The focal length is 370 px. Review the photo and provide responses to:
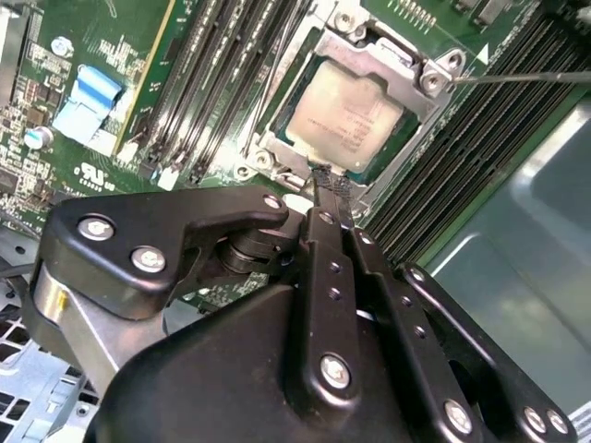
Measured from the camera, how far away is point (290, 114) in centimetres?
16.6

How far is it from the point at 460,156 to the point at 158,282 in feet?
0.519

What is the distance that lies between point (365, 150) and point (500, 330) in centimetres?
9.8

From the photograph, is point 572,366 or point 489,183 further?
point 489,183

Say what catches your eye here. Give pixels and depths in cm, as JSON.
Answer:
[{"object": "cpu cover", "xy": [374, 55], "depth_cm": 15.2}, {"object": "thin metal locking lever", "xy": [526, 77], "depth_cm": 12.2}]

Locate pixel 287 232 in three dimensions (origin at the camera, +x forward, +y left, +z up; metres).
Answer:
(0.118, 0.002, -0.004)

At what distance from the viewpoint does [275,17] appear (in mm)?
150

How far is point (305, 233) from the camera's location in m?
0.111

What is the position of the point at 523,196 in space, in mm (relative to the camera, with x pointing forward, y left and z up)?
(177, -112, 12)

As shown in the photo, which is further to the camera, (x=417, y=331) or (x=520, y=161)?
(x=520, y=161)

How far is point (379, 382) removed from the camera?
2.92 inches

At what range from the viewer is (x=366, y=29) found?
5.94 inches

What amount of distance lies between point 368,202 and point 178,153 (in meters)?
0.098

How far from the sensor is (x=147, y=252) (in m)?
0.071

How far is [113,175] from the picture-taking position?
18.4 centimetres

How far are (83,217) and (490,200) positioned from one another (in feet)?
0.619

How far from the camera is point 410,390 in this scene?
2.77 inches

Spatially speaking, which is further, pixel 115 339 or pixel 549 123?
pixel 549 123
